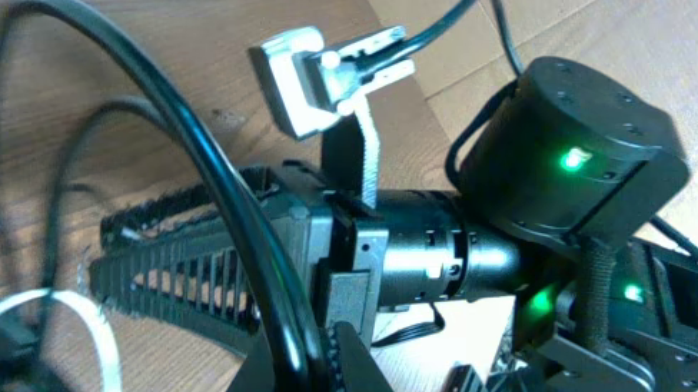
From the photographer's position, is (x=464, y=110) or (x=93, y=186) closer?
(x=93, y=186)

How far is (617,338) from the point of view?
20.4 centimetres

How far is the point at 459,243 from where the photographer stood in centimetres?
21.1

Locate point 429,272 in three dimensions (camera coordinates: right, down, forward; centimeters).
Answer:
(3.4, 3.3, 20.5)

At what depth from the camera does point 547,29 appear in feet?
2.488

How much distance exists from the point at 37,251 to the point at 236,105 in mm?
267

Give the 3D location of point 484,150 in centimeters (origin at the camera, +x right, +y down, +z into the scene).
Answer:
(5.7, -1.9, 20.2)

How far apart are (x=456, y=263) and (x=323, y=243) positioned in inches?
2.75

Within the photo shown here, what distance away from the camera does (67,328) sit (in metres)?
0.317

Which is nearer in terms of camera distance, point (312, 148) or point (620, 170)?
point (620, 170)

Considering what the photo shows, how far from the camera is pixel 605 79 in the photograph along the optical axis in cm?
20.9

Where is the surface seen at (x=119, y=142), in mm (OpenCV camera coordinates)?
(-204, -48, 395)

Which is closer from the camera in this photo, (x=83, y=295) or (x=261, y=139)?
(x=83, y=295)

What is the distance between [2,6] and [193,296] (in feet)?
1.152

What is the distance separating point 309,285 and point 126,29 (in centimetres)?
39.5

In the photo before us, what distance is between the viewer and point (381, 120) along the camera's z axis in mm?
751

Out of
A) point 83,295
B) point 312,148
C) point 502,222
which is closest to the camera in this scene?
point 502,222

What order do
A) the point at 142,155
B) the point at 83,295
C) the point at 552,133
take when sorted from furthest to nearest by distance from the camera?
the point at 142,155 > the point at 83,295 > the point at 552,133

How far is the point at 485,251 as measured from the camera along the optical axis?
0.209 meters

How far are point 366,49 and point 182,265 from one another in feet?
0.353

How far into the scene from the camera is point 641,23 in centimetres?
70.0

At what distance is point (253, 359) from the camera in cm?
7.5

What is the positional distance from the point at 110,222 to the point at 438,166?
27.46 inches
